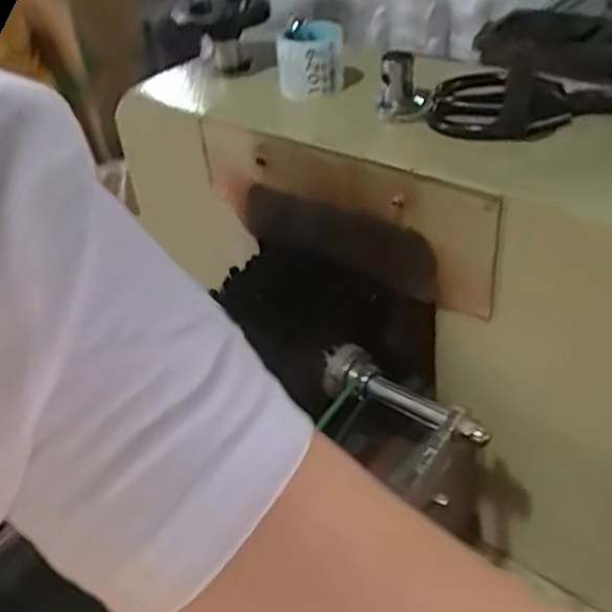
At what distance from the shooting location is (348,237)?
607mm

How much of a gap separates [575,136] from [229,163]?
30.5cm

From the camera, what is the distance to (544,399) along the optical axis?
66.4cm

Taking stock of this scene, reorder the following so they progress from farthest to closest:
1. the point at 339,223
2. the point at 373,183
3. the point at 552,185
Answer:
the point at 339,223, the point at 373,183, the point at 552,185

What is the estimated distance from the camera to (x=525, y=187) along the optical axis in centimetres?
51.0

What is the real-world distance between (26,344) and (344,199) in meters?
0.44

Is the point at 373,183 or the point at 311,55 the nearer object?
the point at 373,183

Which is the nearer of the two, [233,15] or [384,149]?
[384,149]

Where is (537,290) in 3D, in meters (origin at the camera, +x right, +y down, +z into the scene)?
(0.191, -0.013, 0.583)

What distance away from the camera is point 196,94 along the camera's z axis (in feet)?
2.65

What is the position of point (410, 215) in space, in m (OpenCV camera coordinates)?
(0.081, -0.071, 0.549)

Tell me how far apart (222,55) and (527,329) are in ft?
1.38

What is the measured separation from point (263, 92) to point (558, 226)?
1.120 feet

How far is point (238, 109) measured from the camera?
750 millimetres

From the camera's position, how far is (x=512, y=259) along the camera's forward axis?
577 mm

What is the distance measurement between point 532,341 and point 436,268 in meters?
0.13

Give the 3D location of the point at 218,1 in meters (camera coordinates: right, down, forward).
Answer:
(-0.090, -0.312, 0.727)

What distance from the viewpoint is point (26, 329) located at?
16.1 cm

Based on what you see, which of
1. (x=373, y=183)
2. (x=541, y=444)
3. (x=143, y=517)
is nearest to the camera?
(x=143, y=517)

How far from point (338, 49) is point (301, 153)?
0.460 ft

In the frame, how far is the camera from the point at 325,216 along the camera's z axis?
2.000 feet

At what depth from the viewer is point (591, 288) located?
539 millimetres

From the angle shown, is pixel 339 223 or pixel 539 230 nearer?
pixel 539 230
